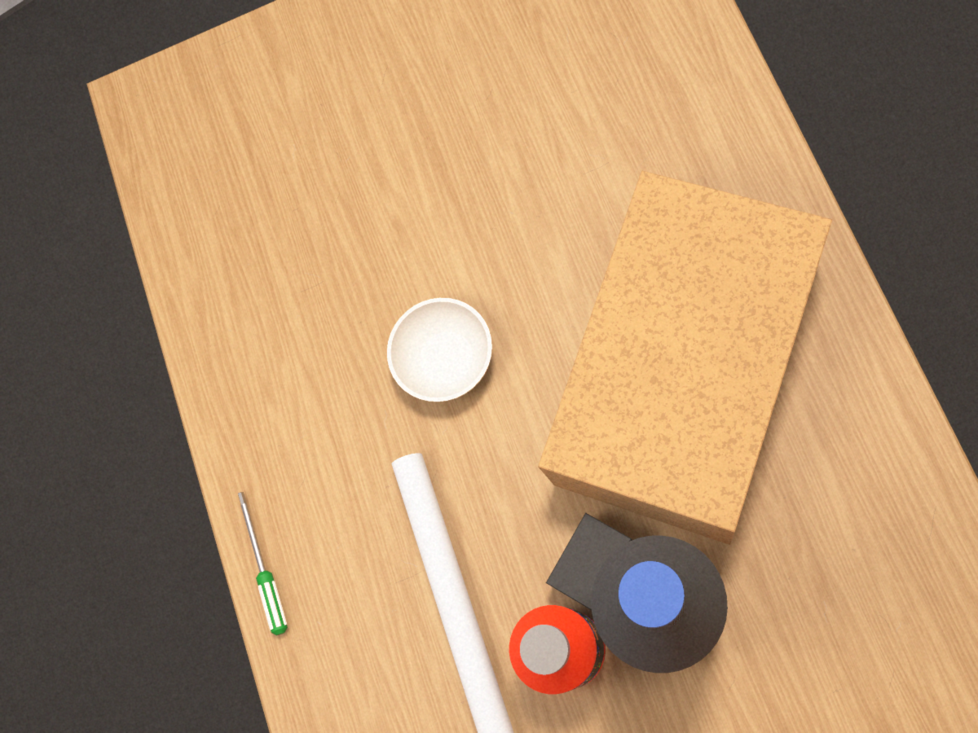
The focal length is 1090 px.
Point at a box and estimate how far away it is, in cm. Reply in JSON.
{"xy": [685, 354], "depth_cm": 74.1}
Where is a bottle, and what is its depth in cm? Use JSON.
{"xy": [556, 649], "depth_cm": 67.3}
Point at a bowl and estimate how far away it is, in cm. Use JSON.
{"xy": [439, 349], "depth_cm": 86.8}
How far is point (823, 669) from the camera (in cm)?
76.3
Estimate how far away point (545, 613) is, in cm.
70.9
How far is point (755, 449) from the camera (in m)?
0.717
